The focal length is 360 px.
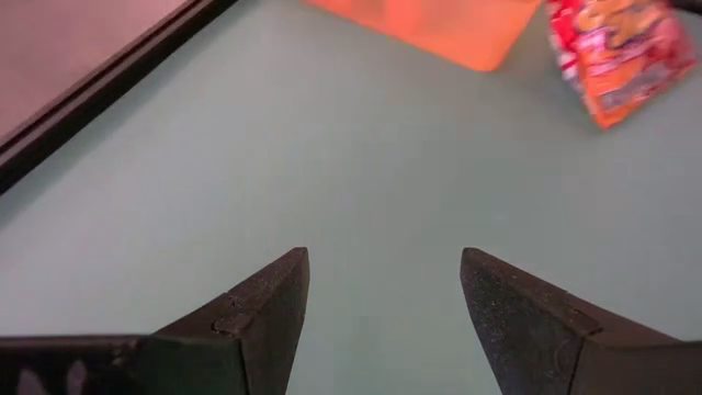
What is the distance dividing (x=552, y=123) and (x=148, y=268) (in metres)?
0.306

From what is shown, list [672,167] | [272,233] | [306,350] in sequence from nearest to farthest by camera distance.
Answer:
[306,350] < [272,233] < [672,167]

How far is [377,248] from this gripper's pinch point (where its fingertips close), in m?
0.113

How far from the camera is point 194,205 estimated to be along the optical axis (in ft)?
0.758

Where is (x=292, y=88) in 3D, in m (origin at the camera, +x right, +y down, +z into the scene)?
(-0.050, -0.091, 0.287)

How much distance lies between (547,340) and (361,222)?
0.169 m

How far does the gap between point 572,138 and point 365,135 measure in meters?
0.160

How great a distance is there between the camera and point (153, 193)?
233 millimetres

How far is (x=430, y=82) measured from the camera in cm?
29.8

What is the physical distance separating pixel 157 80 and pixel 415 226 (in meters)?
0.233

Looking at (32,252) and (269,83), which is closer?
(32,252)

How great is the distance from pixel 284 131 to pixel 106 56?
165 mm

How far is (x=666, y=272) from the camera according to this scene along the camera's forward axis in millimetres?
222

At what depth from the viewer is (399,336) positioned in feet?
0.647

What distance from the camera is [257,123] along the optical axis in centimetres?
26.7

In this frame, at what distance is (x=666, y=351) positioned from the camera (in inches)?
1.71

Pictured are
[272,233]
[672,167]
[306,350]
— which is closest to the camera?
[306,350]

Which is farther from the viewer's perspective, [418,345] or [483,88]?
[483,88]

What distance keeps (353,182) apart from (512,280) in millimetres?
172

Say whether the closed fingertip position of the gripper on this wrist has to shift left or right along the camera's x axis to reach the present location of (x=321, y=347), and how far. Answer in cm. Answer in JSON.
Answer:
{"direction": "left", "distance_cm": 2.8}

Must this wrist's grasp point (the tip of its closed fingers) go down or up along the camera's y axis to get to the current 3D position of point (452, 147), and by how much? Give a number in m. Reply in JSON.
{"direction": "up", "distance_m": 0.059}

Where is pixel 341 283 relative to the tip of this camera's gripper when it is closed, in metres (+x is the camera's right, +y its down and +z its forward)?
(-0.017, 0.030, 0.101)

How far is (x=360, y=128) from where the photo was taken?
27.0cm

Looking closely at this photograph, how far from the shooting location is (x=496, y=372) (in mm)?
86

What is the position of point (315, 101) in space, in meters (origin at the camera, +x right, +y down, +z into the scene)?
(-0.031, -0.078, 0.281)

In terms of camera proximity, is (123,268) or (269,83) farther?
(269,83)

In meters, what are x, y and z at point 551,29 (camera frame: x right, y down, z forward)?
(0.152, -0.132, 0.271)
